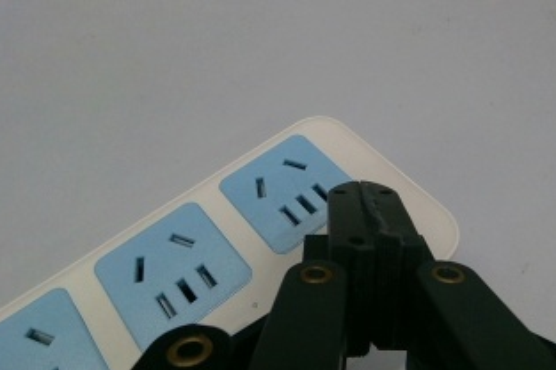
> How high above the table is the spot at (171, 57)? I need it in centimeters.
0.0
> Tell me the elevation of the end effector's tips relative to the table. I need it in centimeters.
3.3
